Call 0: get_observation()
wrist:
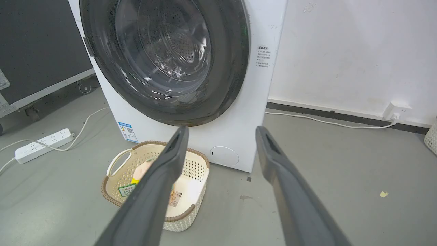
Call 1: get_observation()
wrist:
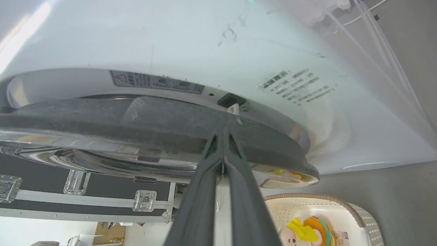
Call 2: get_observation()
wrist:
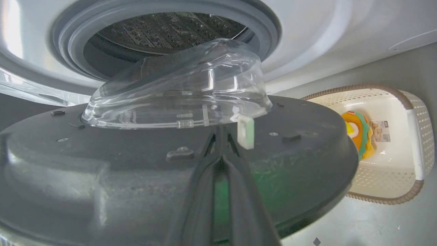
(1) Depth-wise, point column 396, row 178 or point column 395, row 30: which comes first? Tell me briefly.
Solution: Going with point column 395, row 30.
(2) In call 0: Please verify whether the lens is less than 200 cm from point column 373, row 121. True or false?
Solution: True.
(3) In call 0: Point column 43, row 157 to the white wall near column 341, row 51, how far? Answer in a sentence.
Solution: It comes to 151.2 cm.
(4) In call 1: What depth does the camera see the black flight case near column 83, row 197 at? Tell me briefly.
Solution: Depth: 90.8 cm.
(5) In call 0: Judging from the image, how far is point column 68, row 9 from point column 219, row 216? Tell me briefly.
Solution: About 141.4 cm, straight-line.
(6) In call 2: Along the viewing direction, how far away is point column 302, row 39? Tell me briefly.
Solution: Depth: 25.4 cm.
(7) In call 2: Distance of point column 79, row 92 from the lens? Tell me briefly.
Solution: Estimated at 34.9 cm.
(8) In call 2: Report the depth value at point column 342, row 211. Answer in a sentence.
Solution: I'd say 53.8 cm.
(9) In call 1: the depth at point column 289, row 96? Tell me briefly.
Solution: Looks like 12.8 cm.
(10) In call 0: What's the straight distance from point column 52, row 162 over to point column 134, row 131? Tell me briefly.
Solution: Looks like 42.0 cm.
